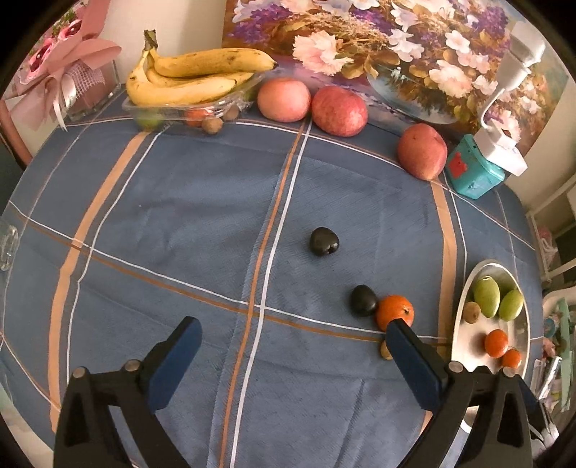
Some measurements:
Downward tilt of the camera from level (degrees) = 64
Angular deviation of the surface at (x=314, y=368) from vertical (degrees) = 90
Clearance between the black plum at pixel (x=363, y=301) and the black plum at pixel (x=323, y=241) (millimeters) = 36
